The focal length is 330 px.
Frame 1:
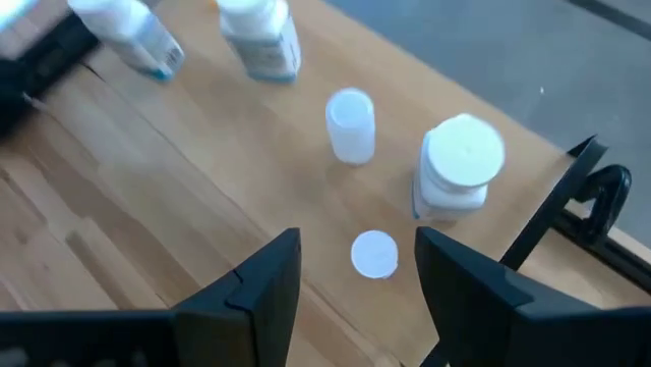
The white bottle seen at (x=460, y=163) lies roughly 0.09 meters from the fingertips.
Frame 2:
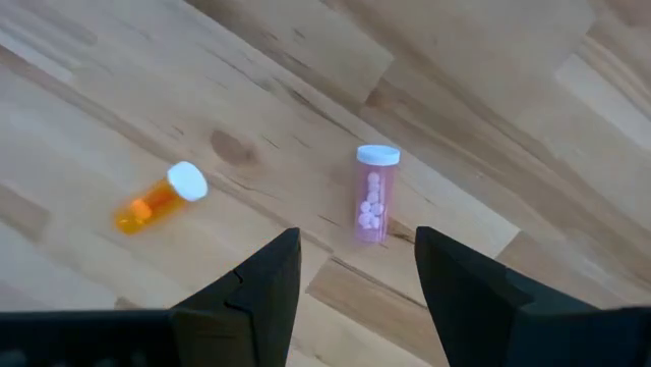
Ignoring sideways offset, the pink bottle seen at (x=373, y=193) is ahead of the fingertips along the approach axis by 0.11 meters.
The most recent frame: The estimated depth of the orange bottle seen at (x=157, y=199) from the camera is 0.23 meters.
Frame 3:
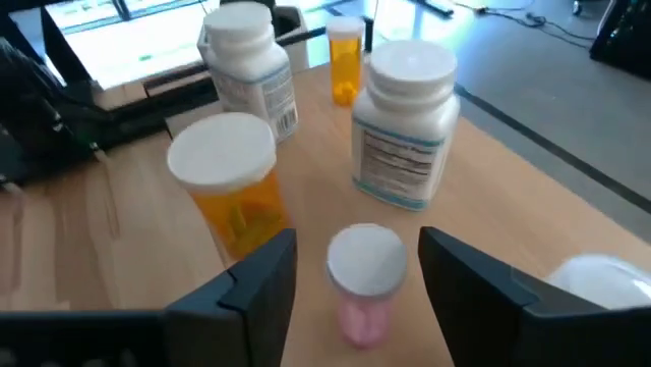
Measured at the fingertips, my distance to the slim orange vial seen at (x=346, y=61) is 0.17 meters.
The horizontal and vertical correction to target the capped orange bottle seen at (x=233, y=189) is 0.05 meters to the left and 0.01 meters up.
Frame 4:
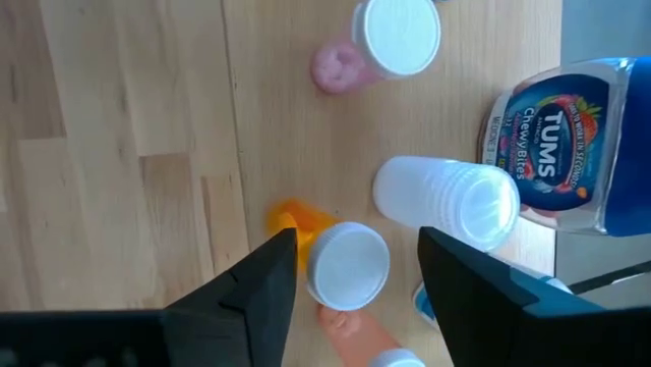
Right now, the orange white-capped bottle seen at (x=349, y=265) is 0.01 meters from the gripper tips.
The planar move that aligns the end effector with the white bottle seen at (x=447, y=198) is 0.03 meters to the right and 0.01 meters up.
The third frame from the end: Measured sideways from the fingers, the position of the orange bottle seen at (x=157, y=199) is 0.13 meters to the left.
